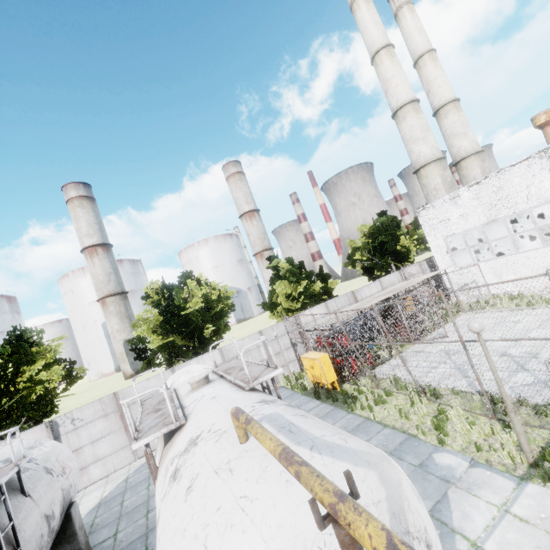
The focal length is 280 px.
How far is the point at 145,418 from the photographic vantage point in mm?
6480

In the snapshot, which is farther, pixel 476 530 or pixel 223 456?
pixel 476 530

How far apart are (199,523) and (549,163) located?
2144cm

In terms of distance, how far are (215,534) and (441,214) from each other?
2318 cm

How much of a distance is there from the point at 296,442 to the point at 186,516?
1430 mm

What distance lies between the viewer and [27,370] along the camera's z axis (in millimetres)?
14172

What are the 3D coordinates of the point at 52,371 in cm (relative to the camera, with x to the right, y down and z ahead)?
(-1222, 532, 1512)

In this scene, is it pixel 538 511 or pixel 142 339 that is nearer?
pixel 538 511

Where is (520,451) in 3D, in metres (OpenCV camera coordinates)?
(5.99, 4.31, 6.72)

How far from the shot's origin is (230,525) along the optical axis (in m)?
2.48

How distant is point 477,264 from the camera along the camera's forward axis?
1780cm

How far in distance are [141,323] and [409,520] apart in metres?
19.2

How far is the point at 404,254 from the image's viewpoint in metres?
25.2

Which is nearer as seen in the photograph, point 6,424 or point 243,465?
point 243,465

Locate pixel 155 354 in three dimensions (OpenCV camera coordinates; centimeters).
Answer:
(-821, 545, 1884)

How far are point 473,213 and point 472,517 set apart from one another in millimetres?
18454

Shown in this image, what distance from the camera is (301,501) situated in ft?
8.32

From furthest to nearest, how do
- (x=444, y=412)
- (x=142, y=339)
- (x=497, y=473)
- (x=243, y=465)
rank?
1. (x=142, y=339)
2. (x=444, y=412)
3. (x=497, y=473)
4. (x=243, y=465)

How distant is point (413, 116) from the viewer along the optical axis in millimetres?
26312

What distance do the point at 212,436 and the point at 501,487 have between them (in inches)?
260

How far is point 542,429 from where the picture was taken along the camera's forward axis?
7117mm

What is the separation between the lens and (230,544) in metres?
2.39

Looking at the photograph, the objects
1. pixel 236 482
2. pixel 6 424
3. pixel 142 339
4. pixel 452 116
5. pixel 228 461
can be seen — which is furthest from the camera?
pixel 452 116
